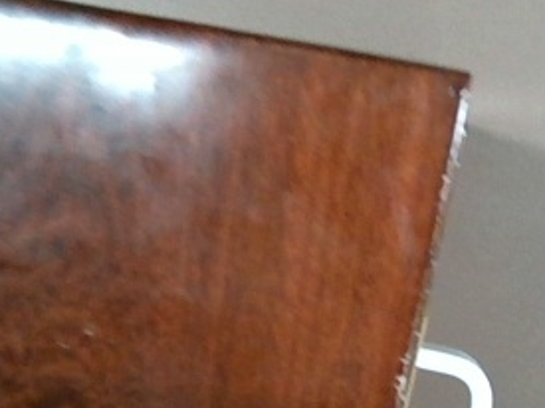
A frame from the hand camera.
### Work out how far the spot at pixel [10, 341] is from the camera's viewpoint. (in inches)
9.4 in

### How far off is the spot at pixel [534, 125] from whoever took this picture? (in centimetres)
41.0 cm

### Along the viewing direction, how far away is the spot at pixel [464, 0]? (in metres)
0.413 m

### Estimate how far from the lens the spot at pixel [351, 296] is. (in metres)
0.219 m

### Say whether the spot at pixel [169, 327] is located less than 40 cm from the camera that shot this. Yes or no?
Yes

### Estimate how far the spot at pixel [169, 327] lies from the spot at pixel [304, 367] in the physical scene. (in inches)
1.7 in

